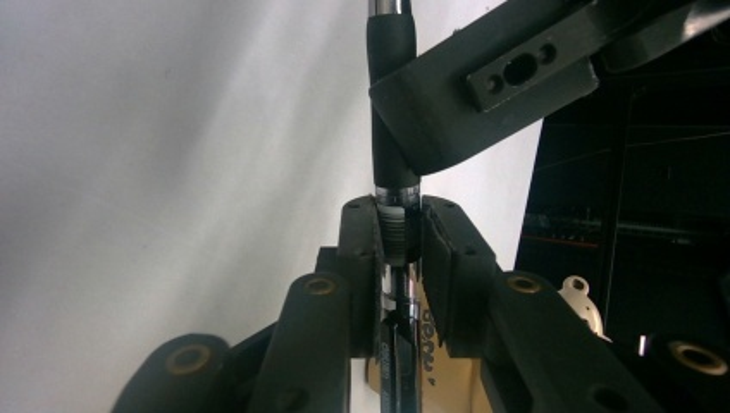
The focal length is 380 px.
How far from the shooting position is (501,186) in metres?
0.391

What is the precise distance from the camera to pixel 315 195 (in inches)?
6.05

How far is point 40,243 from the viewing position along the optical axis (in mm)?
81

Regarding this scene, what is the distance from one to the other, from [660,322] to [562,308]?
5.833 feet

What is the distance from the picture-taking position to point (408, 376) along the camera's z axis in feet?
0.294

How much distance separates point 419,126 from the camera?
63 mm

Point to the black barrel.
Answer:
(391, 147)

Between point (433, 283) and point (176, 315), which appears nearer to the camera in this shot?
point (433, 283)

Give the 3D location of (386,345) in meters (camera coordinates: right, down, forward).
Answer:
(0.005, 0.033, 0.089)

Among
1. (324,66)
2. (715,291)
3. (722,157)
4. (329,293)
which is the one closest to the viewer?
(329,293)

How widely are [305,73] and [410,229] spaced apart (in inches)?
3.27

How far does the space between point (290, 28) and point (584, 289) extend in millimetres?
162

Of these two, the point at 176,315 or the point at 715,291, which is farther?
the point at 715,291

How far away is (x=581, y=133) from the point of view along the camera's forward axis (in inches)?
52.63

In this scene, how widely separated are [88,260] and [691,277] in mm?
1956

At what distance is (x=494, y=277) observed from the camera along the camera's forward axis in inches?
2.75

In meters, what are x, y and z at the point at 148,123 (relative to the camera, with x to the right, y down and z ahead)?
(-0.056, -0.022, 0.097)

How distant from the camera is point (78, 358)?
0.089m
